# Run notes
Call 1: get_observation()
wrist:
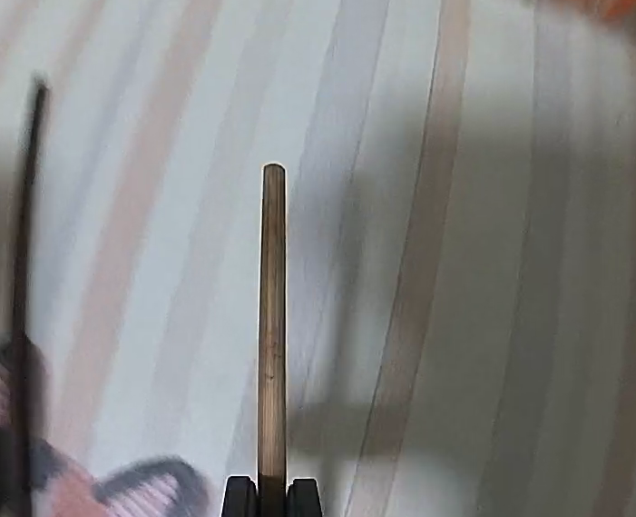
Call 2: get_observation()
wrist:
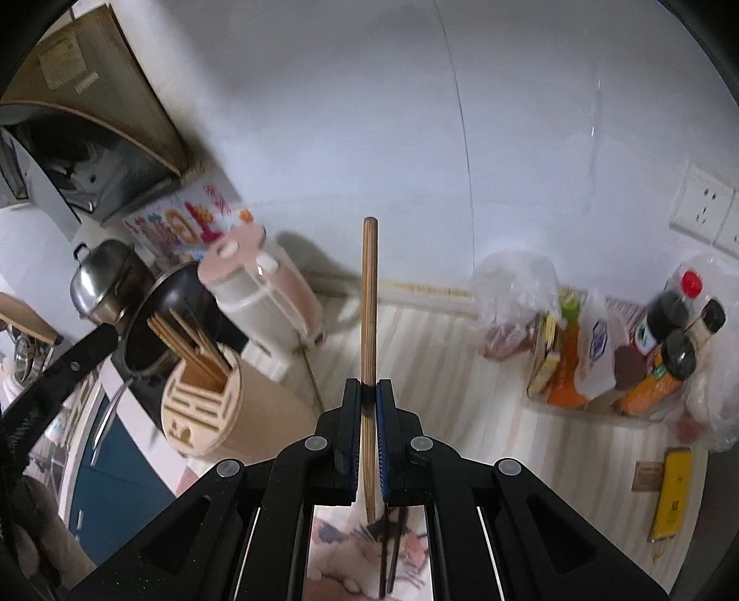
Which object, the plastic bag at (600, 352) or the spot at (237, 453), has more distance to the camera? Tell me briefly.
The spot at (237, 453).
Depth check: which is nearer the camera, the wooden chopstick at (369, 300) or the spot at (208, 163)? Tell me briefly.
The wooden chopstick at (369, 300) is closer.
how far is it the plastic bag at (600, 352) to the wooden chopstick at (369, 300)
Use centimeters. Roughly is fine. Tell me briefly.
Estimated: 26 cm.
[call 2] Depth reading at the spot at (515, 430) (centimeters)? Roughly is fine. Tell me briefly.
The depth is 35 cm.
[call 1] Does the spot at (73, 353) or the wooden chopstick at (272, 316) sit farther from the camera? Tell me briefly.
The spot at (73, 353).
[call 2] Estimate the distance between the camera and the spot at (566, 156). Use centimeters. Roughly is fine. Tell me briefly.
20 cm or so.
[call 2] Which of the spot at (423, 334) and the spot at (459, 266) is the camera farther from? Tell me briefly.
The spot at (423, 334) is more distant.
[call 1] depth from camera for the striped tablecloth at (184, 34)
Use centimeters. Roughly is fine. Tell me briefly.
21 cm.
